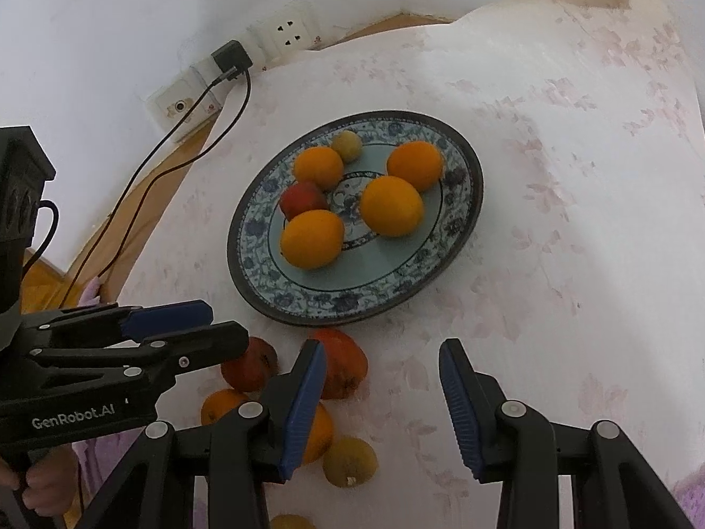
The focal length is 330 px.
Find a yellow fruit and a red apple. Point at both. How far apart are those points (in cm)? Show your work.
Yellow fruit: at (390, 203), depth: about 17.0 cm
Red apple: at (299, 198), depth: about 19.4 cm
Difference across the image: about 5.6 cm
Depth difference = 19.4 - 17.0 = 2.4 cm
Distance = sqrt(difference across the image^2 + depth difference^2) = sqrt(5.6^2 + 2.4^2) = 6.1 cm
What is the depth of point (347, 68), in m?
0.322
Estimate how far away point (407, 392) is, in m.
0.149
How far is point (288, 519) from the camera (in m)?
0.115
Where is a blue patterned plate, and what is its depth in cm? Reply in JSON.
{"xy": [376, 272], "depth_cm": 18.3}
